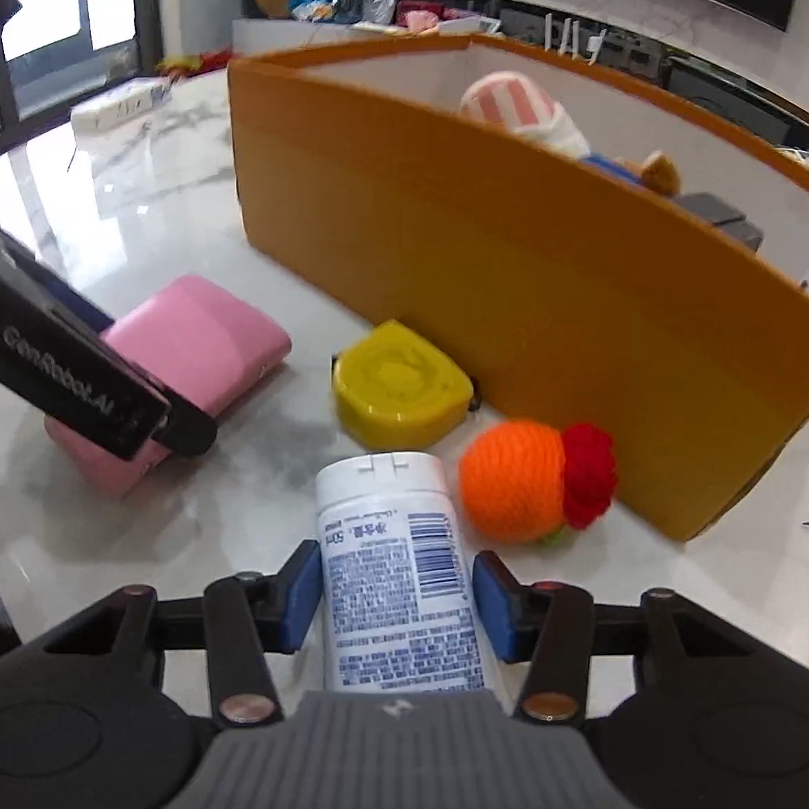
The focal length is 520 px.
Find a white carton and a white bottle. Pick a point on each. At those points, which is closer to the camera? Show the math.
White carton: at (119, 106), depth ≈ 45.1 cm
White bottle: at (396, 563), depth ≈ 12.2 cm
Compare the depths: 12.2 < 45.1
Answer: white bottle
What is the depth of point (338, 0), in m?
1.497
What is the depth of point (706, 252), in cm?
11.9
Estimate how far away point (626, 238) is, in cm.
13.5
